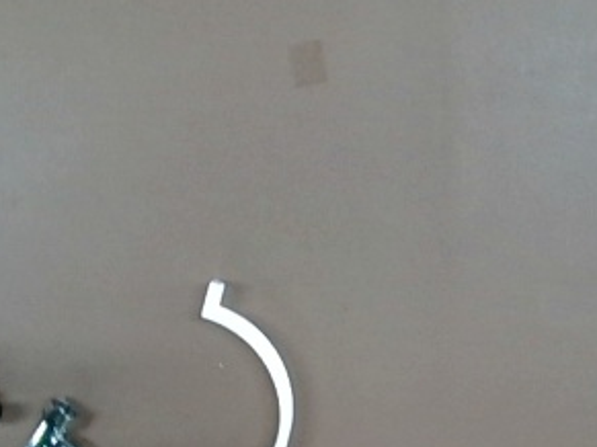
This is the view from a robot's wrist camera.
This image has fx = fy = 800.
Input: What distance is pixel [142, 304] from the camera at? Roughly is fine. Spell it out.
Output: twenty-three inches
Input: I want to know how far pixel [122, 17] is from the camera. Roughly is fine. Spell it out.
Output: twenty-three inches
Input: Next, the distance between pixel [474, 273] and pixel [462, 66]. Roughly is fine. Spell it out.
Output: six inches
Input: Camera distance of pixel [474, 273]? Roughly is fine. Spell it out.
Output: twenty-two inches
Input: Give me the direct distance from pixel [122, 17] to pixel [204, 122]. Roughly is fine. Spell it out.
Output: four inches
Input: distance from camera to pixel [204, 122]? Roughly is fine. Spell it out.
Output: twenty-three inches
